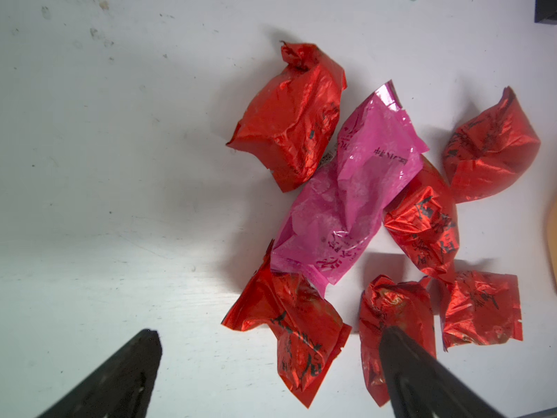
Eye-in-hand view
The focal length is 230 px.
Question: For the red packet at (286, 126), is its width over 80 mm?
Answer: No.

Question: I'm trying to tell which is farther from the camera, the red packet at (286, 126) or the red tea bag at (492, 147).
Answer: The red tea bag.

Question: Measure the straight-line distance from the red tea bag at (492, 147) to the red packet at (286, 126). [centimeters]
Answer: About 16.2 cm.

